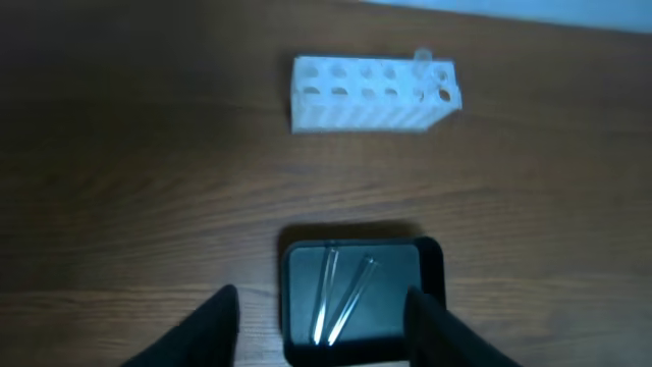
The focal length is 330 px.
Prompt: How far off is the spot at pixel column 573, row 249 from whoever took this picture?
A: 649 mm
B: 456 mm
Response: B

Prompt: Could you check which is nearer to the camera, the spot at pixel column 201, row 321 or the spot at pixel column 242, row 115?
A: the spot at pixel column 242, row 115
B: the spot at pixel column 201, row 321
Response: B

Prompt: Now determine: the spot at pixel column 66, row 108 or the spot at pixel column 562, row 308, which is farther from the camera?
A: the spot at pixel column 562, row 308
B: the spot at pixel column 66, row 108
Response: A

